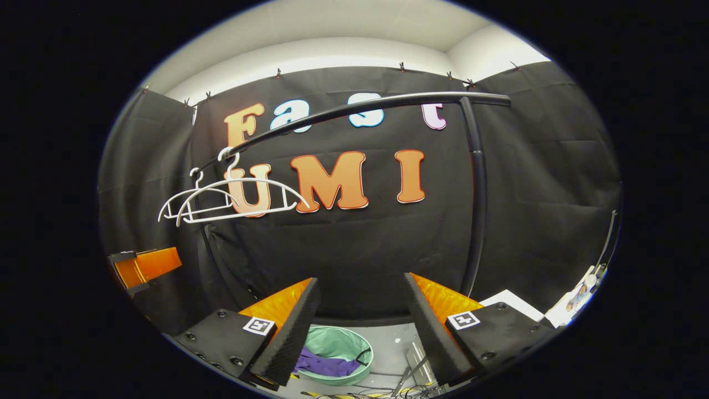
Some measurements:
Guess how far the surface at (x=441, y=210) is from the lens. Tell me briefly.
Somewhere near 95.1 cm.
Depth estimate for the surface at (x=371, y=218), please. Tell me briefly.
93.3 cm, roughly.
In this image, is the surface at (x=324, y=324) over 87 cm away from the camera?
Yes
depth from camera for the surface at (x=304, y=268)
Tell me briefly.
The surface at (x=304, y=268) sits about 98.7 cm away.
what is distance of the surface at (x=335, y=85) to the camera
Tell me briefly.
81.6 cm.
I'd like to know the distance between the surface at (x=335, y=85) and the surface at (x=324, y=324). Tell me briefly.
It comes to 196.9 cm.
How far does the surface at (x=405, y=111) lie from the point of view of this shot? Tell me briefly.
85.6 cm, roughly.
